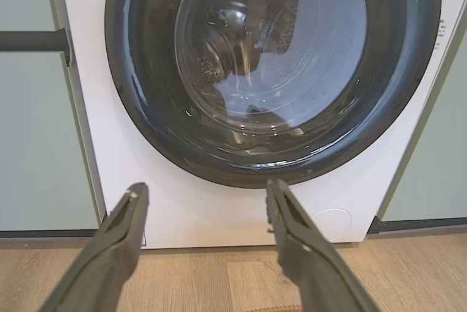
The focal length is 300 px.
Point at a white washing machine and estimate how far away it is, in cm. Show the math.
Pixel: (261, 45)
Opposite edges: (83, 94), (428, 94)
Span in the image = 428 - 83 = 345 px
True span: about 60.4 cm
Depth = focal length * true span / span in the image = 300 * 60.4 / 345 = 52.5 cm
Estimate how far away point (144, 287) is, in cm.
64.4
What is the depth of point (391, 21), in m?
0.444
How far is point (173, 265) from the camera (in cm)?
69.3
